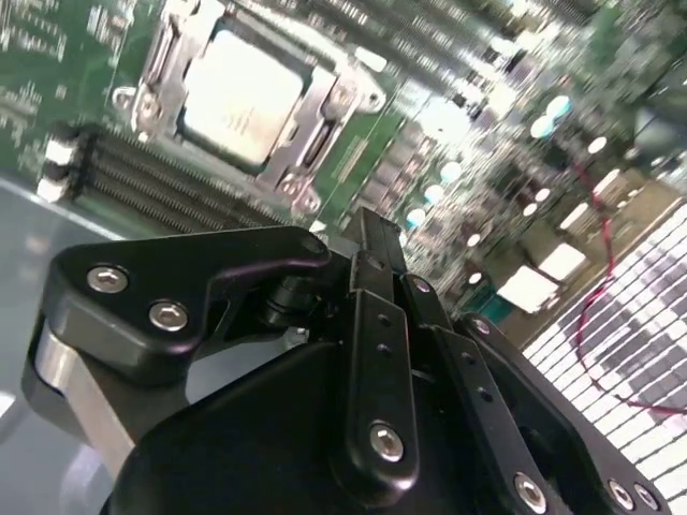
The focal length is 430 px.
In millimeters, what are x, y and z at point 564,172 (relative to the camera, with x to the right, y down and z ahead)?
(102, -38, 193)

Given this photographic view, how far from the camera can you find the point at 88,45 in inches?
6.99

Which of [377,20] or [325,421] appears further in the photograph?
[377,20]

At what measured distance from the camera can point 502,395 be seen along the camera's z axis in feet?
0.346

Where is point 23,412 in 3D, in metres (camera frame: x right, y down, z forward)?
(-0.102, 0.051, 0.134)

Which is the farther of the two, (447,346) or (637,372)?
(637,372)

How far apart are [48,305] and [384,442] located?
0.191ft

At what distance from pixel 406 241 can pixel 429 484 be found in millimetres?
157

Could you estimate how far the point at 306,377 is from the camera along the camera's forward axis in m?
0.078

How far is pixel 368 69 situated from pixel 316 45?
23mm

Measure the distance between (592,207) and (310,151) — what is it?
0.419ft

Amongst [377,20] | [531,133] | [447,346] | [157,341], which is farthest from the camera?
[531,133]

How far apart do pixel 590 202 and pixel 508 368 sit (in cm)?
11.7

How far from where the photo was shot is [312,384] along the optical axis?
7.7 centimetres

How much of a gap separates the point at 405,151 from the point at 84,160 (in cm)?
14.7

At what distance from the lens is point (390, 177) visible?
194 mm

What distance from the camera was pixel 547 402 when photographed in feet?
0.322

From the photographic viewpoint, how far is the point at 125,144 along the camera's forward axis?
0.196 m

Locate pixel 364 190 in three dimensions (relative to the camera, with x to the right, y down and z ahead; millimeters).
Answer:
(10, -30, 197)

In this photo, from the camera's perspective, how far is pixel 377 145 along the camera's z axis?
19.4 cm

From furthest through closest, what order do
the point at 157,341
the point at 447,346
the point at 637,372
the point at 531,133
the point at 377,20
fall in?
1. the point at 637,372
2. the point at 531,133
3. the point at 377,20
4. the point at 447,346
5. the point at 157,341

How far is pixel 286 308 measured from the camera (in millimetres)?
110

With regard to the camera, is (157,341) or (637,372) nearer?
(157,341)
